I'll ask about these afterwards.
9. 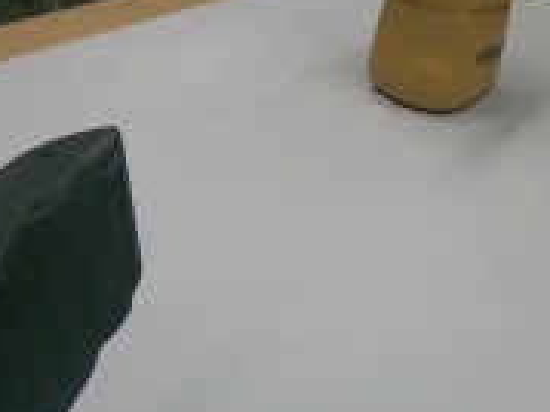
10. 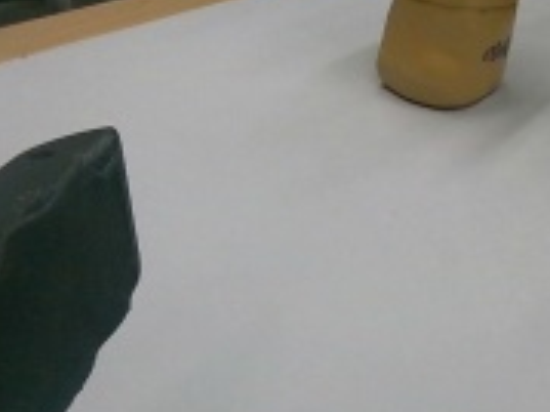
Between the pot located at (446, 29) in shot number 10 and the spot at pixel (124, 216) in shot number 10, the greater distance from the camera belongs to the pot located at (446, 29) in shot number 10.
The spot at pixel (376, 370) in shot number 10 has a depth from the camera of 21.9 cm.
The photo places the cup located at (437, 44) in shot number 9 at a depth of 34.3 cm.
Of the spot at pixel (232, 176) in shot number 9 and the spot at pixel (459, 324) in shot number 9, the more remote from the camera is the spot at pixel (232, 176) in shot number 9.
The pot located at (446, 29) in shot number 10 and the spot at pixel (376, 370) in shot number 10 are 20.4 cm apart.
